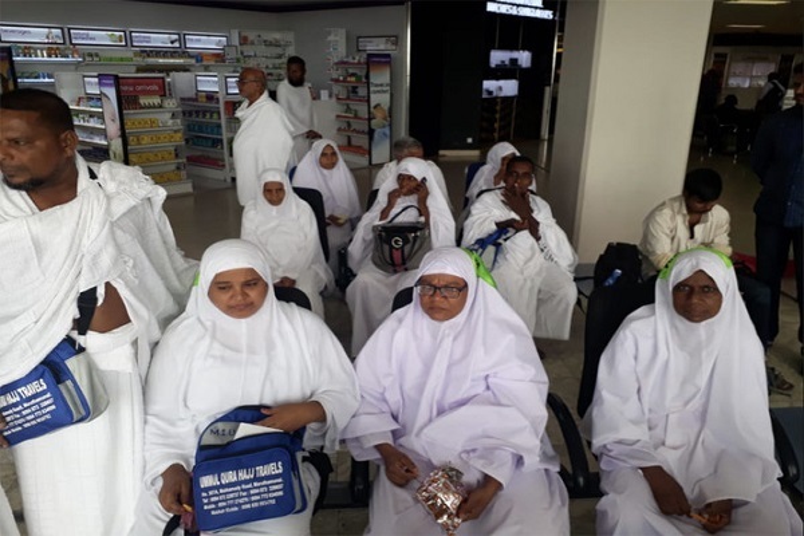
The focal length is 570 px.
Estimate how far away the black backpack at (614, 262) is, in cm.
299.4
